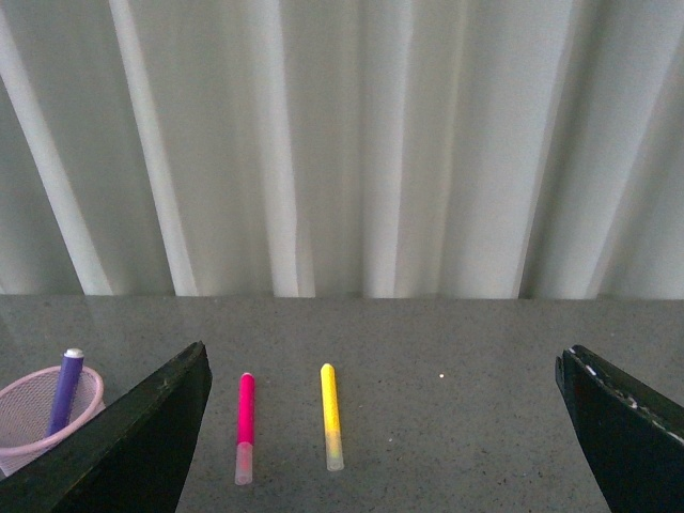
how far to strafe and how far to raise or lower to aim at the pink pen at pixel (246, 414)
(A) right: 10.8 cm, up: 28.6 cm
(B) left: 10.8 cm, down: 28.6 cm
(C) left: 10.8 cm, up: 28.6 cm
(D) right: 10.8 cm, down: 28.6 cm
=> (B) left: 10.8 cm, down: 28.6 cm
how far to strafe and how far to raise or lower to aim at the purple pen at pixel (72, 362)
(A) left: 23.7 cm, down: 18.3 cm
(B) left: 23.7 cm, up: 18.3 cm
(C) right: 23.7 cm, down: 18.3 cm
(D) right: 23.7 cm, up: 18.3 cm
=> (A) left: 23.7 cm, down: 18.3 cm
How far does the arm still need to advance before the fingertips are even with the pink pen at pixel (246, 414)?
(A) 22.4 cm
(B) 14.2 cm
(C) 35.4 cm
=> (A) 22.4 cm
what's the forward distance to the purple pen at pixel (72, 362) from the fingertips along the gripper's pointing direction
(A) 19.0 cm
(B) 37.9 cm
=> (A) 19.0 cm
